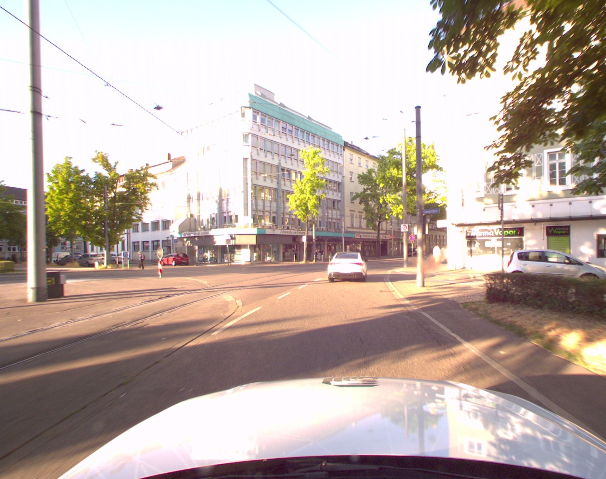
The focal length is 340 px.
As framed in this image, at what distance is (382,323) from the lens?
6953 mm

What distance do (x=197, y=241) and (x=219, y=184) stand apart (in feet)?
24.2

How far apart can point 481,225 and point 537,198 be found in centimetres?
385

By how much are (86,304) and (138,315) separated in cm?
308

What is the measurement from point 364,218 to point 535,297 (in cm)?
4703

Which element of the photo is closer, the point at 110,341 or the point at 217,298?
the point at 110,341

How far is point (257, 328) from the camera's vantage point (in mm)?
6833

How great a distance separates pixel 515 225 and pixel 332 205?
33439 millimetres

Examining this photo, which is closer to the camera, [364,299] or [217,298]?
[364,299]

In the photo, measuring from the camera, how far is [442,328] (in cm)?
626

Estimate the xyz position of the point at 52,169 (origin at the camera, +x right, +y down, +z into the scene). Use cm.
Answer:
(-2254, -631, 3463)

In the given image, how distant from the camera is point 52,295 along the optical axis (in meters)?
12.2

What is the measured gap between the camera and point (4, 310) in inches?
402

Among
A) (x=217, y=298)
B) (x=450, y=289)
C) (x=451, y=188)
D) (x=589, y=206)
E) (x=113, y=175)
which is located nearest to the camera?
(x=217, y=298)

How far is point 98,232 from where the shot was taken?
36186 millimetres

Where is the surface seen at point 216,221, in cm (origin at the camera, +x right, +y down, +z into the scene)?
(-1058, -223, 4506)

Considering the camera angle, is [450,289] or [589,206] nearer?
[450,289]

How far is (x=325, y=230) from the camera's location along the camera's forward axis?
49486 millimetres

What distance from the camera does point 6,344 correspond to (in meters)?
6.41

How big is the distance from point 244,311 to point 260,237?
30349 mm

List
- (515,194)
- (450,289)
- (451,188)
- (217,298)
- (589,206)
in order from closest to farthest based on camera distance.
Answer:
(217,298) < (450,289) < (589,206) < (515,194) < (451,188)

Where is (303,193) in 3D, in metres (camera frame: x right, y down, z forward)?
(0.27, -5.47, 42.01)

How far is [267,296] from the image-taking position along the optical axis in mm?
11591
